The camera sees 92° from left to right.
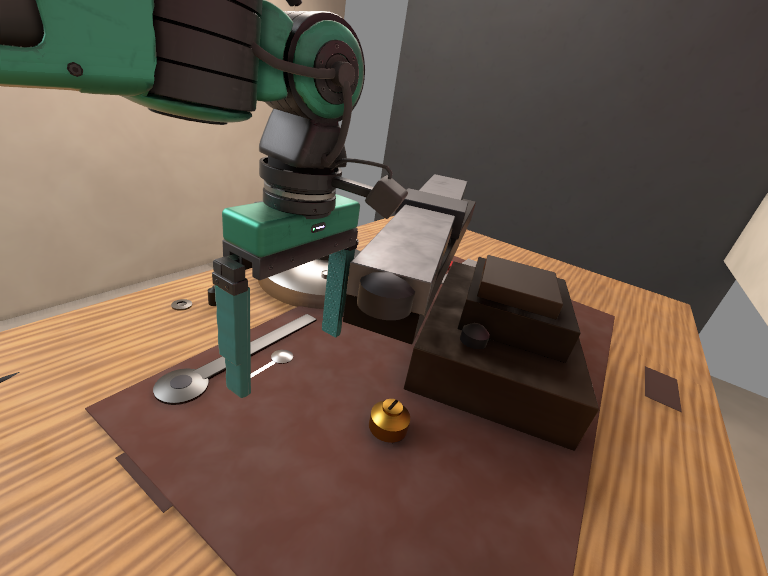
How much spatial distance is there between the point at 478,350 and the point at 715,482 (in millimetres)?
390

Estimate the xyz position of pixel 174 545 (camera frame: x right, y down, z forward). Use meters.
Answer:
(-0.207, 0.254, 0.363)

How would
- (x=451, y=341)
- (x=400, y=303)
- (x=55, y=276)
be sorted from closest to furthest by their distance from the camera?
(x=400, y=303)
(x=451, y=341)
(x=55, y=276)

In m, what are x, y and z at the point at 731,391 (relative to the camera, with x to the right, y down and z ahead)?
(2.053, 0.612, 2.173)

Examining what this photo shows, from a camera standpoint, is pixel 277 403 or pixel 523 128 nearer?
pixel 277 403

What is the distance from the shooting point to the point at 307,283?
0.775 m

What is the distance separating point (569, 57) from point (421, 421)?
6.556 ft

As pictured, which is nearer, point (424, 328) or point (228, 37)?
point (228, 37)

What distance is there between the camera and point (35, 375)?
1.687ft

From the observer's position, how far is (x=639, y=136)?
173.5 centimetres

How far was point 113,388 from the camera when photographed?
20.32 inches

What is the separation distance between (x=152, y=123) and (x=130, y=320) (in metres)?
1.725

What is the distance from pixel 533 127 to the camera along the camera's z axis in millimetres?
1965

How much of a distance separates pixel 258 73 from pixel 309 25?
0.154 feet

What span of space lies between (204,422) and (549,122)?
6.837 feet

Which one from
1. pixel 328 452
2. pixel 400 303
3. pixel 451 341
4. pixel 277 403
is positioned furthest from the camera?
pixel 451 341

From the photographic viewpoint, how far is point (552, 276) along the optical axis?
0.674 meters

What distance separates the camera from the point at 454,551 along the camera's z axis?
396 millimetres

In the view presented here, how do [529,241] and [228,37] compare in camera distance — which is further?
[529,241]

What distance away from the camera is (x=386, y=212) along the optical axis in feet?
0.948

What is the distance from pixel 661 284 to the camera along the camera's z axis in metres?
1.868

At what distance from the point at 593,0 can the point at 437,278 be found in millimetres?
1963

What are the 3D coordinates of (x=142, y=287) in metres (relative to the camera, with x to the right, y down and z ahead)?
(-1.399, -0.003, 2.130)
